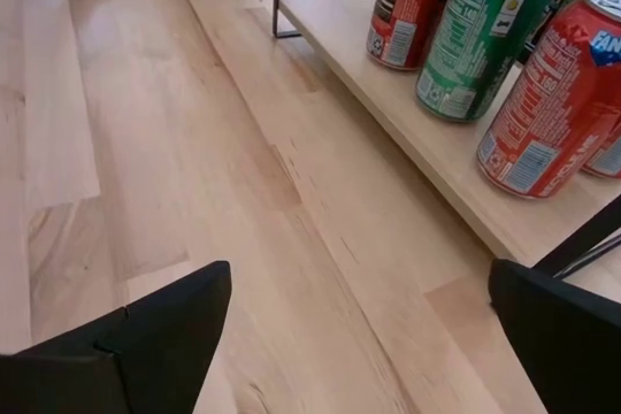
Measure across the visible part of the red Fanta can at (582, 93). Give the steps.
Physical span ≈ 6.2 cm
Opposite edges: (536, 49), (615, 124)
Apparent span = √((615 − 536)² + (124 − 49)²) = 109 px
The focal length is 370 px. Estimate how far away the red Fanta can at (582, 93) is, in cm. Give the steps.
Depth = focal length × physical span ÷ apparent span = 370 × 6.2 ÷ 109 = 21.0 cm
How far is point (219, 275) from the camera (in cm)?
9.6
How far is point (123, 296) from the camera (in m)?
0.228
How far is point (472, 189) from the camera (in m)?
0.267
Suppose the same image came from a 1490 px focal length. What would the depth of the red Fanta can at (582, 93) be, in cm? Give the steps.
Depth = focal length × physical span ÷ apparent span = 1490 × 6.2 ÷ 109 = 84.8 cm
